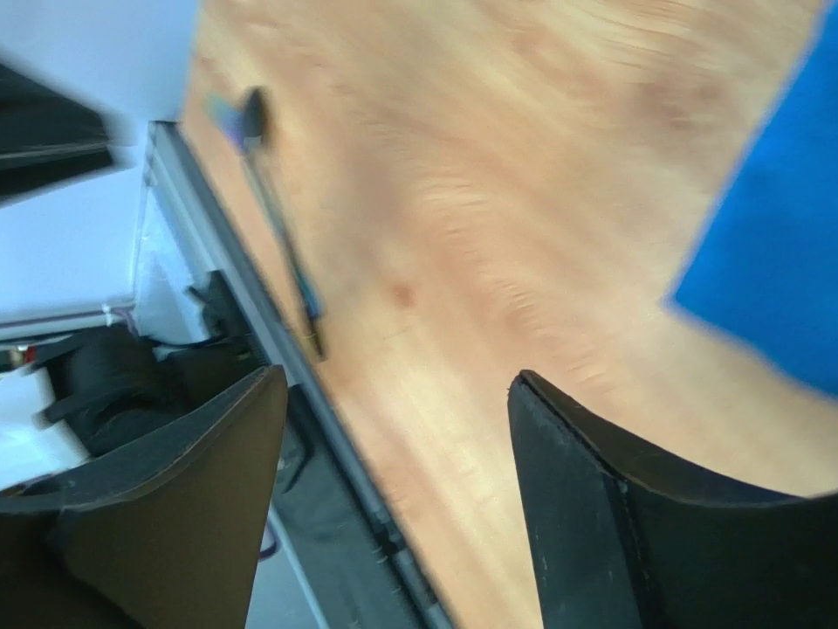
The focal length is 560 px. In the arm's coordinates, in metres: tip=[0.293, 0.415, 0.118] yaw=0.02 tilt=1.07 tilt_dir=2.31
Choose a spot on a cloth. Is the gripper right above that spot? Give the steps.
Cloth: at (824, 273)
Going straight down, the gripper lands at: (607, 326)
Gap right in the picture ≈ 0.072 m
Gap up in the picture ≈ 0.028 m
Picture right, in the arm's axes = (cos(yaw), sin(yaw)) = (cos(0.02), sin(0.02)) = (1.000, 0.020)
Picture up, in the arm's axes = (-sin(yaw), cos(yaw)) = (-0.020, 1.000)
Move = gap right × picture right + gap up × picture up = 0.072 × (1.000, 0.020) + 0.028 × (-0.020, 1.000) = (0.071, 0.029) m
Target = tip + move = (0.293, 0.415) + (0.071, 0.029) = (0.364, 0.444) m
Distance to move = √(0.071² + 0.029²) = 0.077 m
Lined up (within 0.02 m)? 0.077 ≥ 0.02, so no
